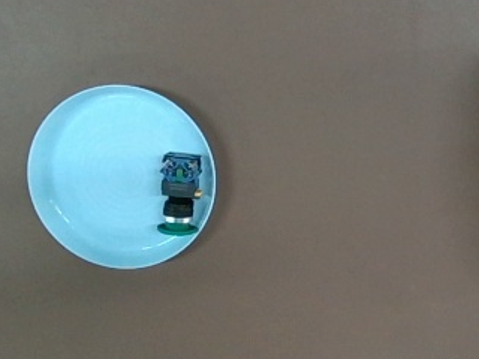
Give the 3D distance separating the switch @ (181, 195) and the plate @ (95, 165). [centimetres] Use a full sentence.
The estimated distance from the plate @ (95, 165) to the switch @ (181, 195) is 10.0 centimetres.
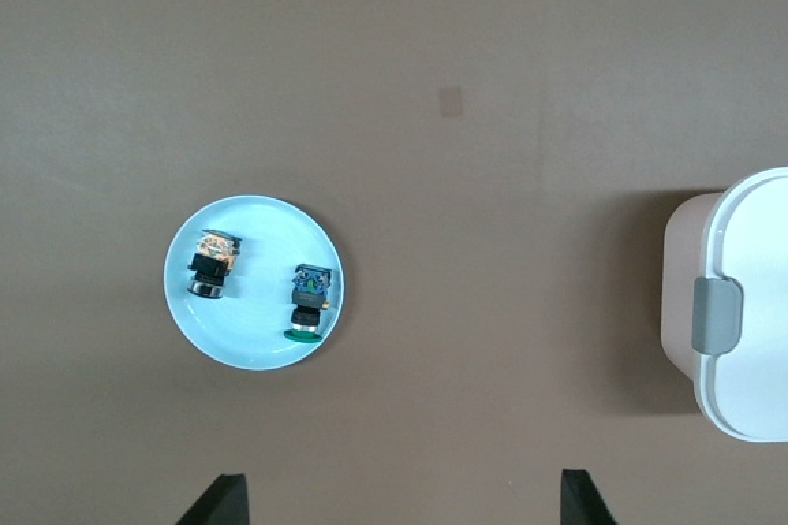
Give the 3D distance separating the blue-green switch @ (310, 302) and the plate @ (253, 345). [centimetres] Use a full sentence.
The estimated distance from the plate @ (253, 345) to the blue-green switch @ (310, 302) is 9.2 centimetres.
